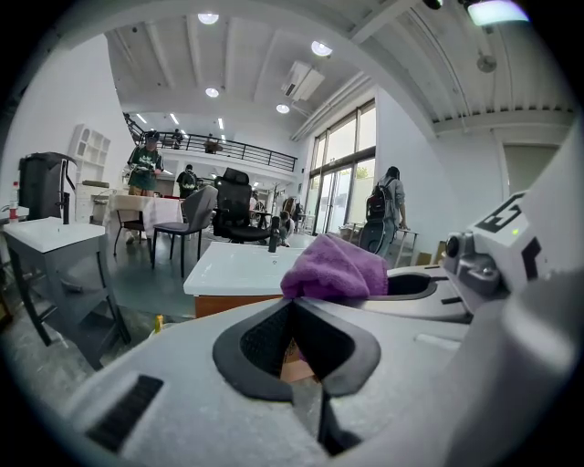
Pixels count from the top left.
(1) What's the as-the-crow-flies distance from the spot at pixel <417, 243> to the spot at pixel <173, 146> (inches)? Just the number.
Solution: 324.8
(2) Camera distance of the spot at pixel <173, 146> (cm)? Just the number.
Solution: 417.0
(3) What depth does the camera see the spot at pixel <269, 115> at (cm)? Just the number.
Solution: 490.1
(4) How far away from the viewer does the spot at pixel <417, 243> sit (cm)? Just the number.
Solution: 177.3
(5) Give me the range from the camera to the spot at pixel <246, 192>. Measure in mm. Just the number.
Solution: 1738
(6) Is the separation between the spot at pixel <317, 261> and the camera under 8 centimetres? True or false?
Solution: False
